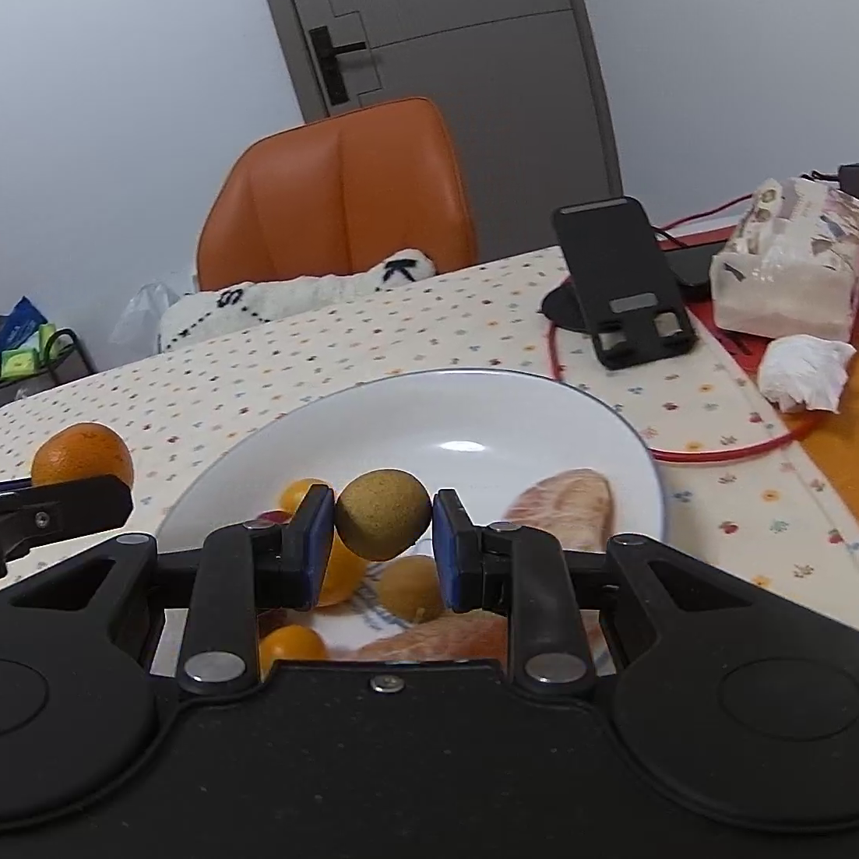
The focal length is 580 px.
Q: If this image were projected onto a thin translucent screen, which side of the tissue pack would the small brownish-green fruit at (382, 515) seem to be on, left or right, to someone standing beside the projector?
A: Left.
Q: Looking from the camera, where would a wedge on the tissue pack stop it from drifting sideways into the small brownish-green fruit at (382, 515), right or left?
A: Left.
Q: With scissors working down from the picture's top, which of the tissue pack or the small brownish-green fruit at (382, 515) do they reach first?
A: The tissue pack.
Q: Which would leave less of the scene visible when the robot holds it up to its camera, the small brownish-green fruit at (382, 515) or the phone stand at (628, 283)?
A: The phone stand.
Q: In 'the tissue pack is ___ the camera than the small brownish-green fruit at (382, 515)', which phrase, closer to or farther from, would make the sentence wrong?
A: Closer to.
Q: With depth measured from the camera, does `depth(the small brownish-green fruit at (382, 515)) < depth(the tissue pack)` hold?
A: Yes.
